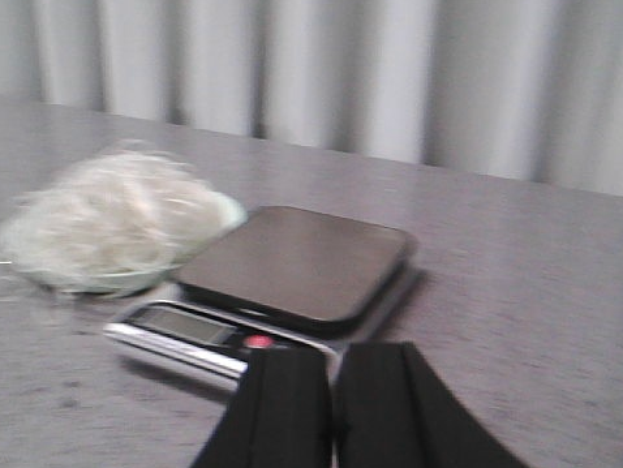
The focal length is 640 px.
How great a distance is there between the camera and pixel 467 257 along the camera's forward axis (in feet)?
1.78

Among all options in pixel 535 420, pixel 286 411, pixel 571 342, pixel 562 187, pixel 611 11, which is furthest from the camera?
pixel 562 187

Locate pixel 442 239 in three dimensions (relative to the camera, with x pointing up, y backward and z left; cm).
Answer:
(-0.5, -57.4, -11.7)

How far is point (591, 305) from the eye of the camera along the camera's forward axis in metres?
0.48

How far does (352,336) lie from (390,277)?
0.06m

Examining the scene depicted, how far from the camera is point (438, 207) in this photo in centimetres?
63.8

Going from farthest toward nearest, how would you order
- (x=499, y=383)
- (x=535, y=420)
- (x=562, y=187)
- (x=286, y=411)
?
(x=562, y=187), (x=499, y=383), (x=535, y=420), (x=286, y=411)

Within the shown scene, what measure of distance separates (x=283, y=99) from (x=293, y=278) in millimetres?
455

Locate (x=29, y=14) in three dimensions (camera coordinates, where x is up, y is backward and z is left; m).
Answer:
(0.337, -0.993, 0.434)

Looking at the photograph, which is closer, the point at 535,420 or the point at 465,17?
the point at 535,420

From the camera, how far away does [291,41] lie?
79.3cm

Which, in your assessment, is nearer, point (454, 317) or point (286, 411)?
point (286, 411)

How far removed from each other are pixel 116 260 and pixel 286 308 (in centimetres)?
14.4

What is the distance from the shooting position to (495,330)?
44.7 cm

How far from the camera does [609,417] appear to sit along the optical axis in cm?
37.2

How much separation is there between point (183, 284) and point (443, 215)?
0.29 m

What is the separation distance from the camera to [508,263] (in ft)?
1.76

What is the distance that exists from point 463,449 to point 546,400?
0.34 m

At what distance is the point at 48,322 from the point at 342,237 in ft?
0.71

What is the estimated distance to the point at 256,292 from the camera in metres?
0.42

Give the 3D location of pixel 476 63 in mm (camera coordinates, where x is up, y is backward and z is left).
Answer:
(194, -726, -187)

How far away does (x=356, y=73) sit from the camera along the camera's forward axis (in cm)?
80.0
